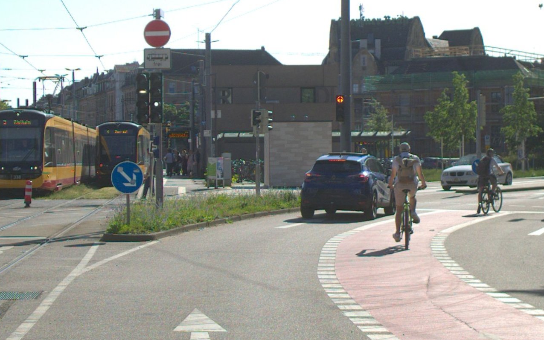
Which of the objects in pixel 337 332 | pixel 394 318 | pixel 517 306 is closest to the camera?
pixel 337 332

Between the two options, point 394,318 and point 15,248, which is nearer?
point 394,318

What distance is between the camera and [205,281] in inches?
727

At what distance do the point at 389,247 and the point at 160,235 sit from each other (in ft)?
13.5

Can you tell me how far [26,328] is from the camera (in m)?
13.0

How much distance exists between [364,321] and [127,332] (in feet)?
7.93

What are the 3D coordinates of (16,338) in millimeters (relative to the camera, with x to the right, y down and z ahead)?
(-2127, 1396, 12080)

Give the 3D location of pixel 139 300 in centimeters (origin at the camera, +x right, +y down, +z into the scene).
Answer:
(-144, 140, 1586)

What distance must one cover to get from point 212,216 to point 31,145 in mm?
28123

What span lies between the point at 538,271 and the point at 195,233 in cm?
911

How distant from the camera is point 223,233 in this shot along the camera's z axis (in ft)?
93.3

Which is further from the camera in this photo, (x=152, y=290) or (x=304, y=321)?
(x=152, y=290)

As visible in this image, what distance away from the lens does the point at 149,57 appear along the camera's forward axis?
102 feet

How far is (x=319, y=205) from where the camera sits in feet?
116

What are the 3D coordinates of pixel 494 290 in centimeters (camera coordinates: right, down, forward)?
(269, 145, 1775)

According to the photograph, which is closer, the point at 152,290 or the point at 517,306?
the point at 517,306

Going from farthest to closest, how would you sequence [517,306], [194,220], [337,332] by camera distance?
1. [194,220]
2. [517,306]
3. [337,332]

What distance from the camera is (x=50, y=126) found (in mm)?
56918

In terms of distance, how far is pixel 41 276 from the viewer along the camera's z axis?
62.2 feet

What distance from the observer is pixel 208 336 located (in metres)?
12.6

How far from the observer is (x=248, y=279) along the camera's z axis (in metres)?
18.9

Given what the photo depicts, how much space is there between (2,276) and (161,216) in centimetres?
876

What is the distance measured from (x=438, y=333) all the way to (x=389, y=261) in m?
9.25
